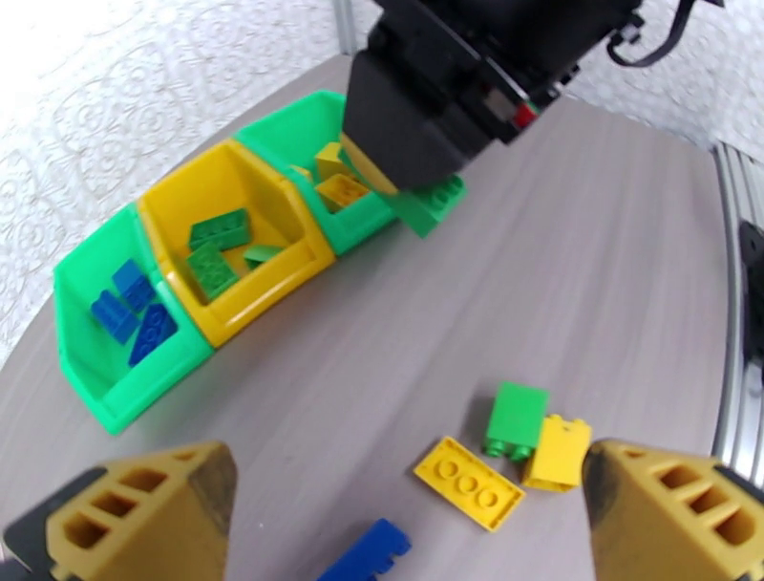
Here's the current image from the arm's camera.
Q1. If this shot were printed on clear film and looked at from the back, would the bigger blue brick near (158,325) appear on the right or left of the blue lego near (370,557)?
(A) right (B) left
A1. A

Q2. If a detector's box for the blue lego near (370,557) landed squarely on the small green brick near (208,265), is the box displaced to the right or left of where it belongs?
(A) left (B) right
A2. A

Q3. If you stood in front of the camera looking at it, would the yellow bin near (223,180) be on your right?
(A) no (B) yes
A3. B

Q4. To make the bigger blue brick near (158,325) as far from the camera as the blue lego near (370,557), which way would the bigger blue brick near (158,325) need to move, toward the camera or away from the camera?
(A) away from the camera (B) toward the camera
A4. B

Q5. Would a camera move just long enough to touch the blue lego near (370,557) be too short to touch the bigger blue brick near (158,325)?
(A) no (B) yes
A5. B

